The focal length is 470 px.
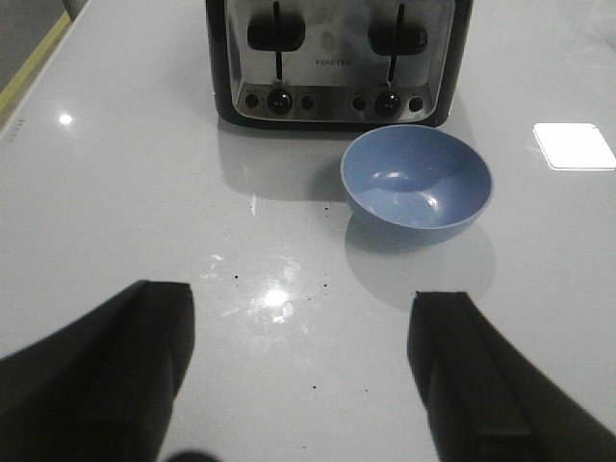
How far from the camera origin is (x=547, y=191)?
1.596ft

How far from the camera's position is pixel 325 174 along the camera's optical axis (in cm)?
50.3

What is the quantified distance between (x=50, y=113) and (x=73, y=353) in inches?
22.79

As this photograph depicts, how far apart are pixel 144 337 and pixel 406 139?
16.16 inches

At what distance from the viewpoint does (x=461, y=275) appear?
1.369ft

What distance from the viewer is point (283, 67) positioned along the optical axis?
0.485m

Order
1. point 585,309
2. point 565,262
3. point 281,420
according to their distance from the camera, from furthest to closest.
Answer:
point 565,262, point 585,309, point 281,420

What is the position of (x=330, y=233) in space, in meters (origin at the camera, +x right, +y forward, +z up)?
(0.021, 0.449, -0.023)

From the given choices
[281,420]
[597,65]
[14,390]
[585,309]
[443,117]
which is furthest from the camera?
[597,65]

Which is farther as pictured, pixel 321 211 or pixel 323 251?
pixel 321 211

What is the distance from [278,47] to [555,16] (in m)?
0.525

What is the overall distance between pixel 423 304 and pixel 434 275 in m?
0.328

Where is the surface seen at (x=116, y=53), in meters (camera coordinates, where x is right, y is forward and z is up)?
(-0.268, 0.663, 0.218)

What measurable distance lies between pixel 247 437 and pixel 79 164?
34.4 cm

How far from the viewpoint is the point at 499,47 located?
0.678 meters

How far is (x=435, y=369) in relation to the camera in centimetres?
9.1

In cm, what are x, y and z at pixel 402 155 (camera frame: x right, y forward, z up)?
(9.5, 47.6, 5.5)

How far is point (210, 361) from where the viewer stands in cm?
36.3

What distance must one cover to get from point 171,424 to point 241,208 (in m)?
0.207

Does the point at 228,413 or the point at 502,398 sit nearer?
the point at 502,398

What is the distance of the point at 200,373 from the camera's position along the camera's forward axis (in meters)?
0.357

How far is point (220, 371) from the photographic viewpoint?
358 millimetres

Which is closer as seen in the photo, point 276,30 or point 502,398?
point 502,398
